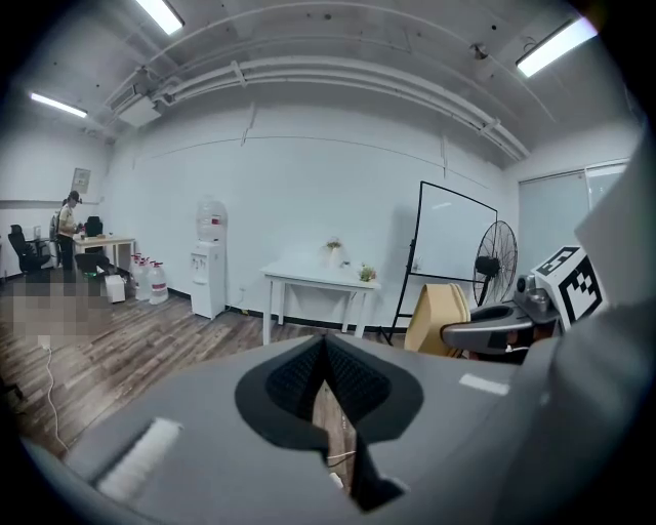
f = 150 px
### Any idea how far pixel column 276, row 214 is from the container near column 435, row 317? (in feet) No need to be exact. Don't use digits.
Six feet.

### Depth-wise, pixel column 381, row 231 or the container near column 435, row 317: which comes first?
The container near column 435, row 317.

### What's the distance from my viewpoint to pixel column 442, row 148? (in feet) No need to be exact. Don't use digits.
Five feet.

### If I'm looking through this camera, how far away is pixel column 198, row 316? (in feet) No need to be exact. Don't use digits.
Five feet.

